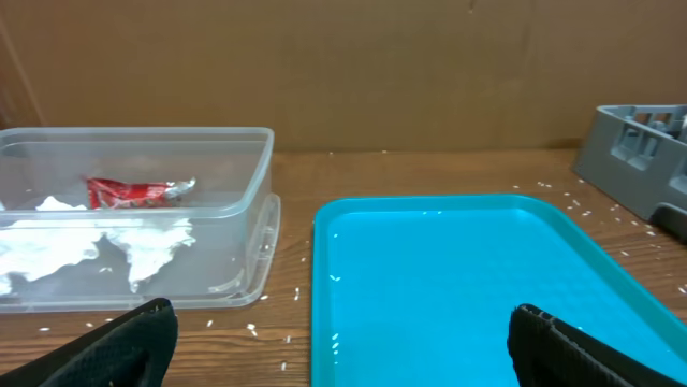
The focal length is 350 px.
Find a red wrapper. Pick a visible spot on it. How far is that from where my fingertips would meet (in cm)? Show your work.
Where the fingertips would meet: pixel (341, 318), depth ≈ 9.5 cm
Red wrapper: pixel (113, 194), depth ≈ 40.2 cm
Ahead = object depth − fingertip depth = 40.2 − 9.5 = 30.7 cm
Right of the fingertips ≈ -26.8 cm
Down from the fingertips ≈ -3.4 cm
Total distance = √(ahead² + right² + down²) = √(30.7² + (-26.8)² + (-3.4)²) = 40.9 cm
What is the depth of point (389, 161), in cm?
59.2
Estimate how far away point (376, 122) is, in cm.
60.0
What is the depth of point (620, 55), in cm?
57.4
